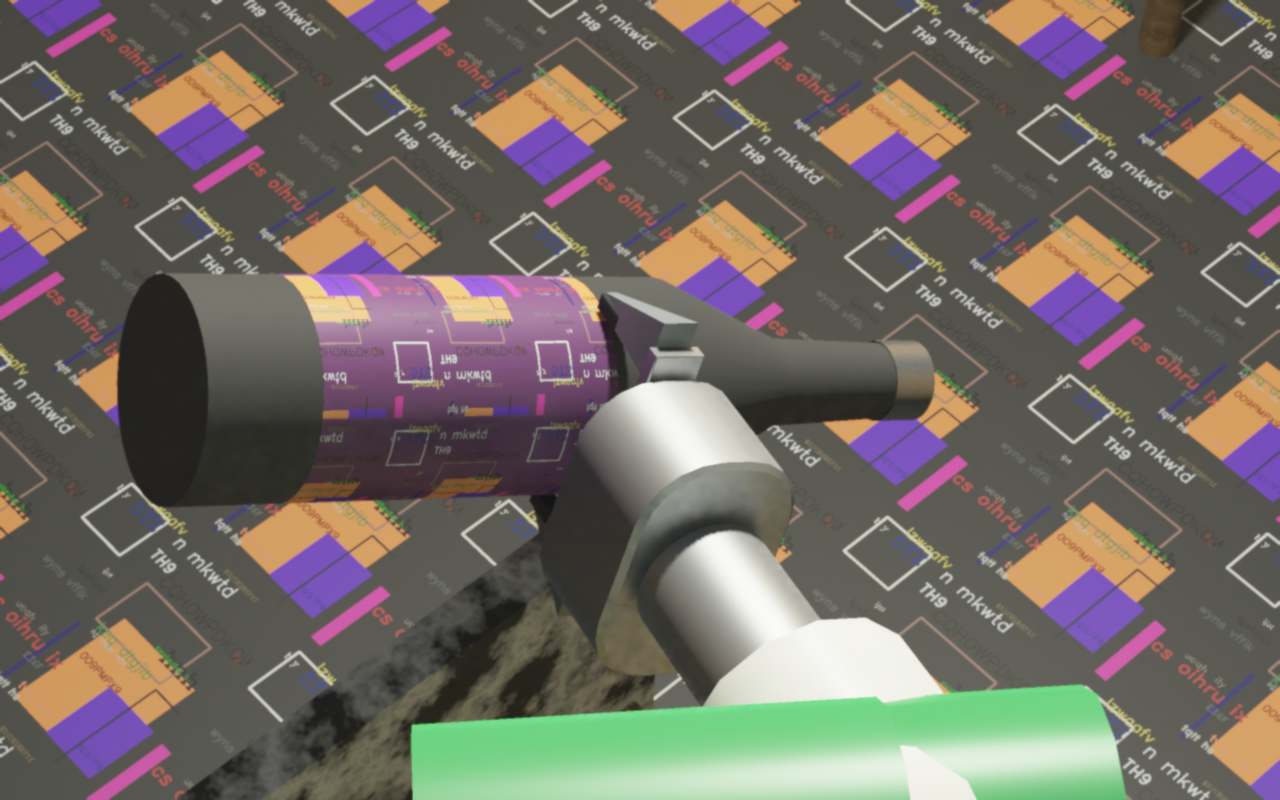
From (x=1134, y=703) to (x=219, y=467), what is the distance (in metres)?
1.12

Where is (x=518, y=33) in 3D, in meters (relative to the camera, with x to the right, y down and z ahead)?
(-0.092, -0.277, 2.352)

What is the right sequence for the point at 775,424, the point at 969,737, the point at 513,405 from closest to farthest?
the point at 969,737
the point at 513,405
the point at 775,424

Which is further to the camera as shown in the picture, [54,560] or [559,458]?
[54,560]

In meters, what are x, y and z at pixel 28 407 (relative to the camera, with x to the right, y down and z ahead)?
(-0.420, 0.005, 2.132)

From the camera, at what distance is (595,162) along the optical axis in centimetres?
227.5

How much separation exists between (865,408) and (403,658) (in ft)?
0.64

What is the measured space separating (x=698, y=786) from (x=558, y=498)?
13.10 inches

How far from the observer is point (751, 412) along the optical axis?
109.8 centimetres

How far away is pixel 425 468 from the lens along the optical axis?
3.368ft

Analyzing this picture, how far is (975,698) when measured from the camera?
912mm

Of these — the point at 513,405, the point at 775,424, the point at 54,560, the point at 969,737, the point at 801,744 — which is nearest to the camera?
the point at 801,744

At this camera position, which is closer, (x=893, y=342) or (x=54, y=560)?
(x=893, y=342)

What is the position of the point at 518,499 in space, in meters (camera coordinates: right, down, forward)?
(-0.082, 0.067, 2.091)

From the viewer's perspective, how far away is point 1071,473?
2.11 m

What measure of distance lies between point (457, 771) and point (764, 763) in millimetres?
70

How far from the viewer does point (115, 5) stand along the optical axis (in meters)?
2.36

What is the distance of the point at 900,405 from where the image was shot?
45.15 inches

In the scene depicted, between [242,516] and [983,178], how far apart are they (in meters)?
0.60

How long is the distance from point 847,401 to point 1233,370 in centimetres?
108.8

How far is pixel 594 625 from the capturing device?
1011 mm

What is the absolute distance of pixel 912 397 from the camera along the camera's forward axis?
1.15m
